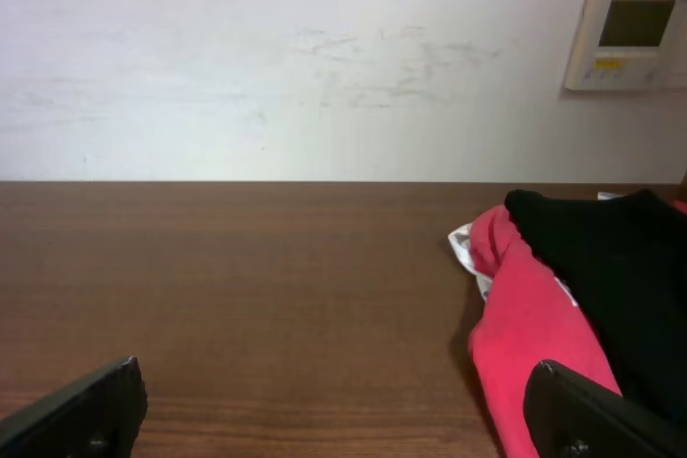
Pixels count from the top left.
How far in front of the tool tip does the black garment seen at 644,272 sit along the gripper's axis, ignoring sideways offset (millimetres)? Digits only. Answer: 276
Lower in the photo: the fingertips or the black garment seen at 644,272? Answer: the fingertips
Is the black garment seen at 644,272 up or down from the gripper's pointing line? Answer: down
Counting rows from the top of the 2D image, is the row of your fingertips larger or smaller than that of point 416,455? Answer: smaller
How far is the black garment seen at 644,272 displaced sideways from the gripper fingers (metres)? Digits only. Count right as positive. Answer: 0.301
